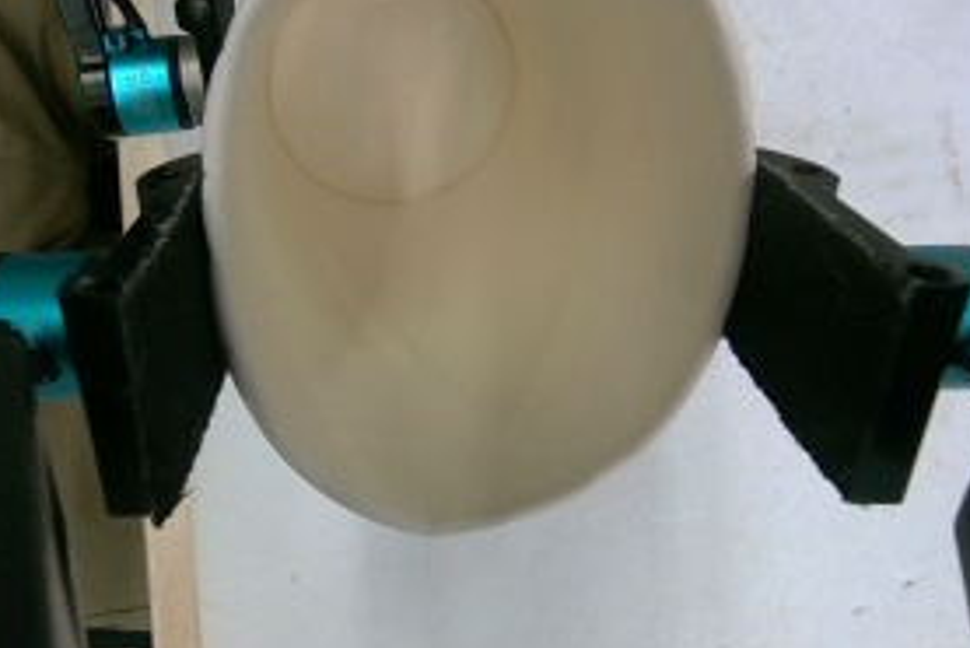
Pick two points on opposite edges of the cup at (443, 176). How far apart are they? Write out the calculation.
Physical size ≈ 6.9 cm
Edges: (204, 176), (751, 176)
Size in the image = 751 - 204 = 547 px
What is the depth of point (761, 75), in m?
0.25
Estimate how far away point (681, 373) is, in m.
0.10
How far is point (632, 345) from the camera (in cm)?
11.1
